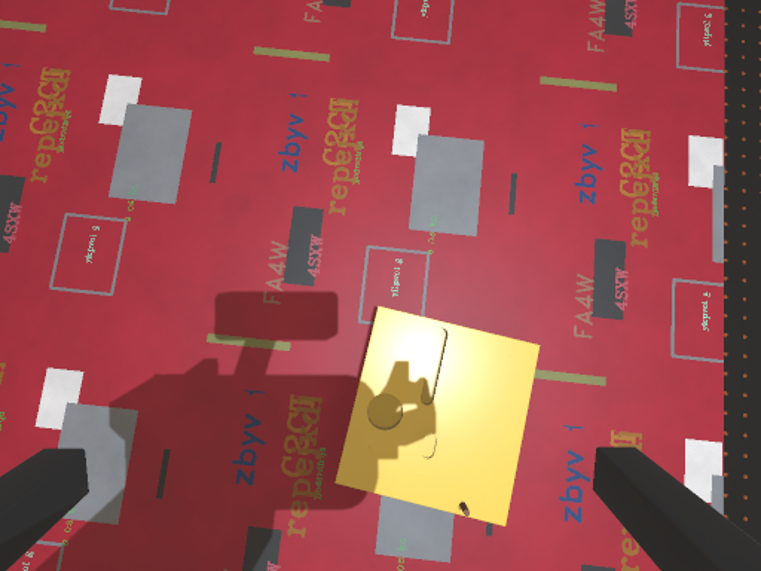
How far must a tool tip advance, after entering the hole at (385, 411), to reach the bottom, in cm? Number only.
1
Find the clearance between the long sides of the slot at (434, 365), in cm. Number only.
1
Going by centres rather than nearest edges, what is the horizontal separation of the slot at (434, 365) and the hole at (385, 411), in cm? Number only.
5
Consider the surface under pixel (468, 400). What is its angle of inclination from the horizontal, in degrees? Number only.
0
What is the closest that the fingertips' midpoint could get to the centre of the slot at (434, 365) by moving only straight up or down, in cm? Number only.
5
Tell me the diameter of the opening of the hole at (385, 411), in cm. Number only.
3
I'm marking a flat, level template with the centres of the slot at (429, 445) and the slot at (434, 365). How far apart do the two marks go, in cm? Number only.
6
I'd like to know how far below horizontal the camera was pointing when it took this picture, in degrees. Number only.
82
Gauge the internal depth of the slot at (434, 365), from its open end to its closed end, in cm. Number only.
1
